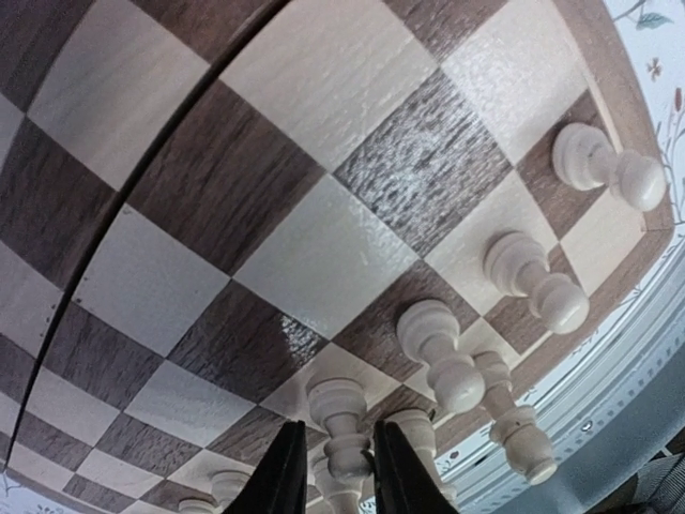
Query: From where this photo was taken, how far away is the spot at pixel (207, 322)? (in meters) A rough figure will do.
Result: 0.08
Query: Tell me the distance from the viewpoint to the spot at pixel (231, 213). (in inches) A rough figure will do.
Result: 3
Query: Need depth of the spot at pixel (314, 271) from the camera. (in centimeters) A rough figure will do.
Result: 8
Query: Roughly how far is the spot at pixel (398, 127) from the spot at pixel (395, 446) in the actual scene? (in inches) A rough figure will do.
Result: 3
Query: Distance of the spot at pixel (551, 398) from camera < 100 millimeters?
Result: no
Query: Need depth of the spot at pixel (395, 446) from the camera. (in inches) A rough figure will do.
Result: 3
